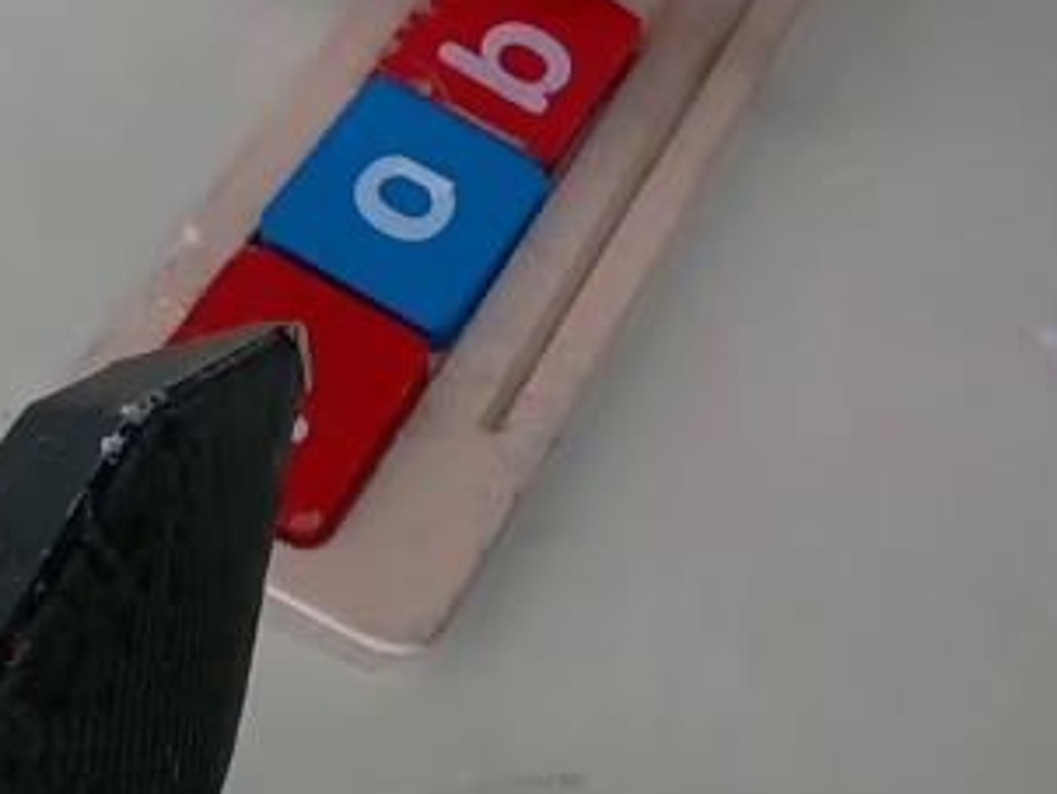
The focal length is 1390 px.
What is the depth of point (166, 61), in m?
0.201
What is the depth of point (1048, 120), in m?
0.226
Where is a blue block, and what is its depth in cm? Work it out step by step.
Location: (411, 201)
Endpoints: (313, 150), (503, 262)
Apparent size = √((503 − 313)² + (262 − 150)²) = 221 px
Physical size ≈ 3.1 cm
Distance = focal length × physical size ÷ apparent size = 1390 × 3.1 ÷ 221 = 19.5 cm
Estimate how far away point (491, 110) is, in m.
0.202
